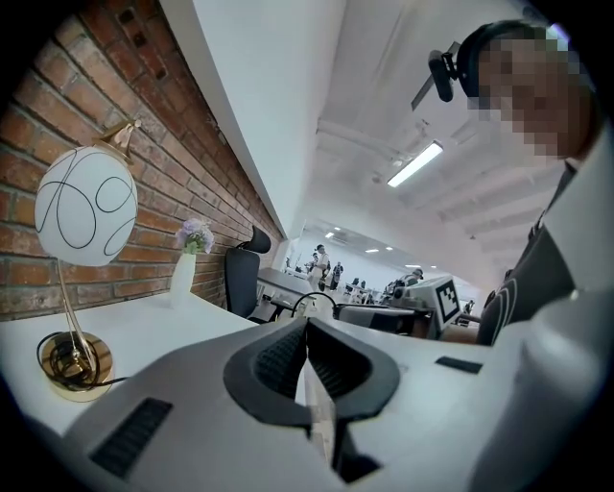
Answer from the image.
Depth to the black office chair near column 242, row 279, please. 3.1 ft
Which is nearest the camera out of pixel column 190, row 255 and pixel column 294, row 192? pixel column 190, row 255
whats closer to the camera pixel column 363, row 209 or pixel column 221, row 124 pixel column 221, row 124
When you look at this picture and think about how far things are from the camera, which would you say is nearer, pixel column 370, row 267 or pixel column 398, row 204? pixel column 398, row 204
